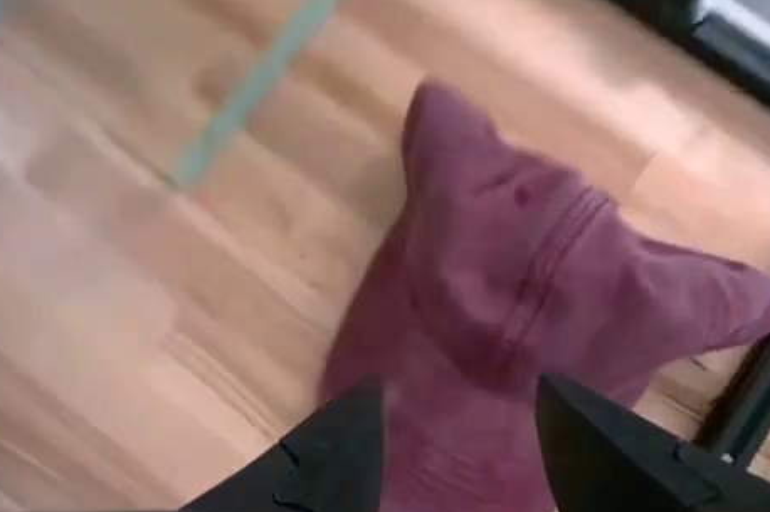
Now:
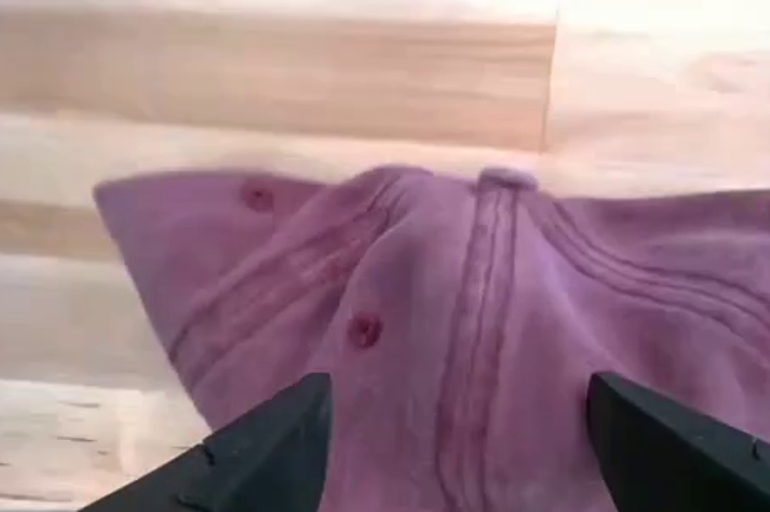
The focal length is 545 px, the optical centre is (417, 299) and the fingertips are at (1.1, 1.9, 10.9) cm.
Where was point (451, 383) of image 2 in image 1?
[545, 245]
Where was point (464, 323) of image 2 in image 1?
[565, 220]
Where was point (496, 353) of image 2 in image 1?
[569, 246]
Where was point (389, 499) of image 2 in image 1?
[488, 281]
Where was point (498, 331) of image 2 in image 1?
[574, 239]
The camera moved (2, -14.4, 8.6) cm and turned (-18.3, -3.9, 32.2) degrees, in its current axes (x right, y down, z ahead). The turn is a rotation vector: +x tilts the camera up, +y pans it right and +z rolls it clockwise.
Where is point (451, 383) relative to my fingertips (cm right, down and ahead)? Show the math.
Same point in image 1: (545, 245)
Lens distortion: small
Corrected for the turn = (545, 245) rotated by (18.3, 3.9, -32.2) degrees = (492, -18)
Shift in y = -18 - 383 = -401 px
Pixels from centre = -18 - 299 = -317 px
Depth = (focal length * move down - pixels from centre * move ahead) / shift = (545 * (-14.4) - (-317) * 8.6) / (-401) = (-7848 - (-2726.2)) / (-401) = -5121.8 / (-401) = 12.8 cm
Right of the camera = (x - centre x) * depth / focal length = (451 - 417) * 12.8 / 545 = 0.8 cm
Down from the camera = (y - centre y) * depth / focal length = (383 - 299) * 12.8 / 545 = 2.0 cm
Offset = (right, down, depth) - fingertips = (0.8, 2.0, 12.8) - (1.1, 1.9, 10.9) = (-0.3, 0.1, 1.9) cm
Between the fingers? no
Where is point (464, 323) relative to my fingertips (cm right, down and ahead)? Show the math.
Same point in image 1: (565, 220)
Lens distortion: small
Corrected for the turn = (565, 220) rotated by (18.3, 3.9, -32.2) degrees = (498, -60)
Shift in y = -60 - 323 = -383 px
Pixels from centre = -60 - 299 = -359 px
Depth = (focal length * move down - pixels from centre * move ahead) / shift = (545 * (-14.4) - (-359) * 8.6) / (-383) = (-7848 - (-3087.4)) / (-383) = -4760.6 / (-383) = 12.4 cm
Right of the camera = (x - centre x) * depth / focal length = (464 - 417) * 12.4 / 545 = 1.1 cm
Down from the camera = (y - centre y) * depth / focal length = (323 - 299) * 12.4 / 545 = 0.5 cm
Offset = (right, down, depth) - fingertips = (1.1, 0.5, 12.4) - (1.1, 1.9, 10.9) = (0.0, -1.4, 1.5) cm
Between the fingers? no
